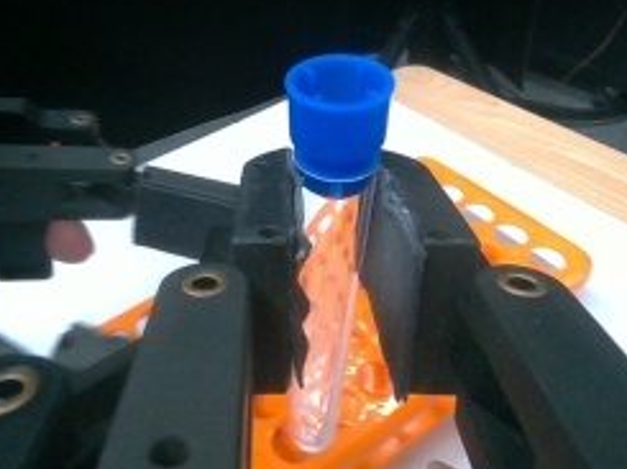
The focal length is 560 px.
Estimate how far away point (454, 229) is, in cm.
7.5
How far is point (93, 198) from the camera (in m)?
0.156
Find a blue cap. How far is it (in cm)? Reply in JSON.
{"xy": [339, 85], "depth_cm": 7.7}
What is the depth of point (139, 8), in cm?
109.6
